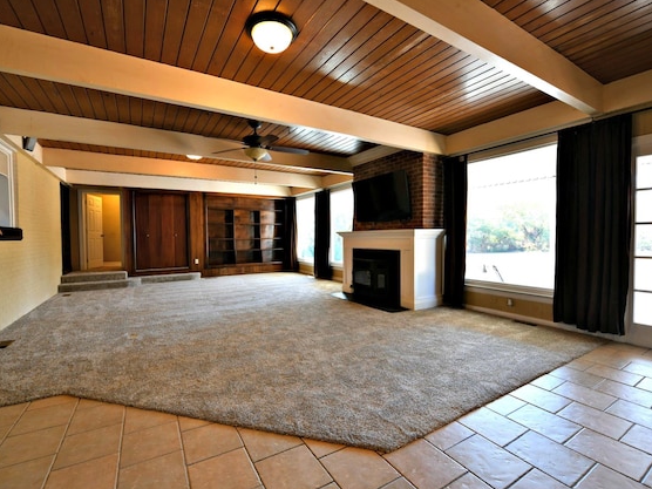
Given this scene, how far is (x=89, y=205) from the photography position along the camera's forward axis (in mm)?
7779

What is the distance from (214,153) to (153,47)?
95.0 inches

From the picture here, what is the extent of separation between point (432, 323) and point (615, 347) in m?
1.77

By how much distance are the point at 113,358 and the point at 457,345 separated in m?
3.41

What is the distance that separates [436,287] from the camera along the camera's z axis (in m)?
5.13

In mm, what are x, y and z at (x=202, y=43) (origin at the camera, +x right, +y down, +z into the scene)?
(-1005, -1620, 2416)

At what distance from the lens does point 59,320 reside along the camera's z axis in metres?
3.95

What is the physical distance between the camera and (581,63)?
2963 millimetres

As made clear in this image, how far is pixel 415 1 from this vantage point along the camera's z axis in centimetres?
181

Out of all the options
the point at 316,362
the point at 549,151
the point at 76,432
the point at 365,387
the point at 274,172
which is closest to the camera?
the point at 76,432

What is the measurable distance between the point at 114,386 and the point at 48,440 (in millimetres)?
586

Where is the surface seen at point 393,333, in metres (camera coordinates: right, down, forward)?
(0.78, 1.05, 3.64)

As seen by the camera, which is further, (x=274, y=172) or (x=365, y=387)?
(x=274, y=172)

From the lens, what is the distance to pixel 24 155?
4271 millimetres

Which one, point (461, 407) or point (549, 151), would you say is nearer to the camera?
point (461, 407)

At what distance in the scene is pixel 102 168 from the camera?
17.8ft

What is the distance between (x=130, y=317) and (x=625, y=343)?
6.00 metres

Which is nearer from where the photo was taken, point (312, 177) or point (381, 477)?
point (381, 477)

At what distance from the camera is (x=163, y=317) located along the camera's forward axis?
419cm

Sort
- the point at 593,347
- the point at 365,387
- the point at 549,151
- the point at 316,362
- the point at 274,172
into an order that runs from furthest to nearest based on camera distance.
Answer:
the point at 274,172, the point at 549,151, the point at 593,347, the point at 316,362, the point at 365,387

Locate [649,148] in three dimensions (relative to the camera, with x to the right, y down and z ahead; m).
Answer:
(3.30, -0.99, 3.29)

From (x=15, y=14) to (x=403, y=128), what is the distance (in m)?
4.06

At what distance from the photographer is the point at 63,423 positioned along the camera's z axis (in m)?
1.83
